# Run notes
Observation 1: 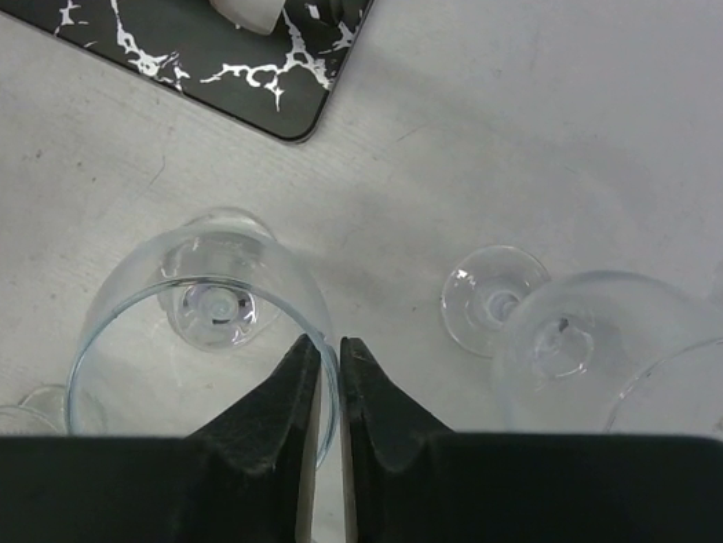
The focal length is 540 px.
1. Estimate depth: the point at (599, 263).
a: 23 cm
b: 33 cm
b
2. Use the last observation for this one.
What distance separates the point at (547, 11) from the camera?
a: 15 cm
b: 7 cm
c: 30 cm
c
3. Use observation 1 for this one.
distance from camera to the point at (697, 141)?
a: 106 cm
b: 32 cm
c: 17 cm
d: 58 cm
b
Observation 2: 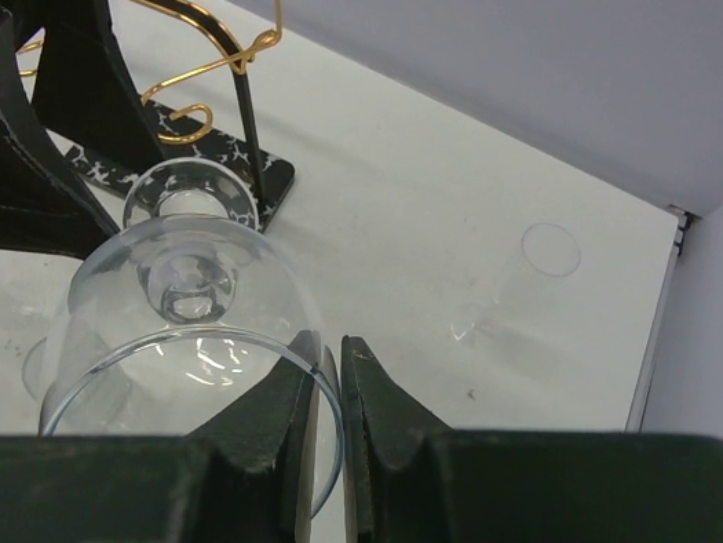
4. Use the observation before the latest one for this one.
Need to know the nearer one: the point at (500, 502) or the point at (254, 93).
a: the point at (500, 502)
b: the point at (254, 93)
a
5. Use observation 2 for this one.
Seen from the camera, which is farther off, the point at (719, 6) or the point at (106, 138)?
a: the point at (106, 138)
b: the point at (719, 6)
b
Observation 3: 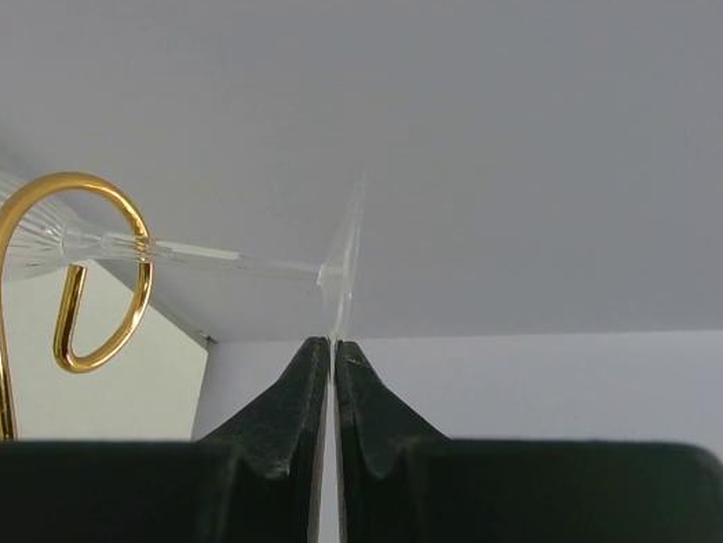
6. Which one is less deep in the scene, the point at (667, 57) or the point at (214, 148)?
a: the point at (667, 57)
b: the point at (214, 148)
a
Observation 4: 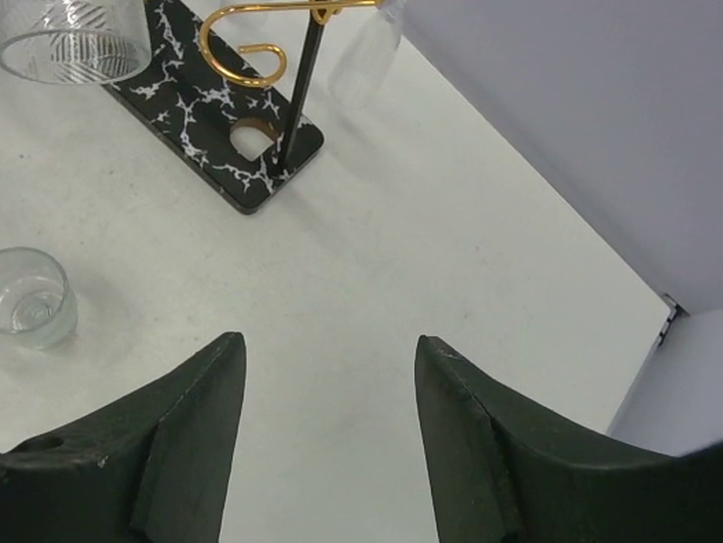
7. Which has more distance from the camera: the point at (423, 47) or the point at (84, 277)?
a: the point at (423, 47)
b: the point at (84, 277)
a
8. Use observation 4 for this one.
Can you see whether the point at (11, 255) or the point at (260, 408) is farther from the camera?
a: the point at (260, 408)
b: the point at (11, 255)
a
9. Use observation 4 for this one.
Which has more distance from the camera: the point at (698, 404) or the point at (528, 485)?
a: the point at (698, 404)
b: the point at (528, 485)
a
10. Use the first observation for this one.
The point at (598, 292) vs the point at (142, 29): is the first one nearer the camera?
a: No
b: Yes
a
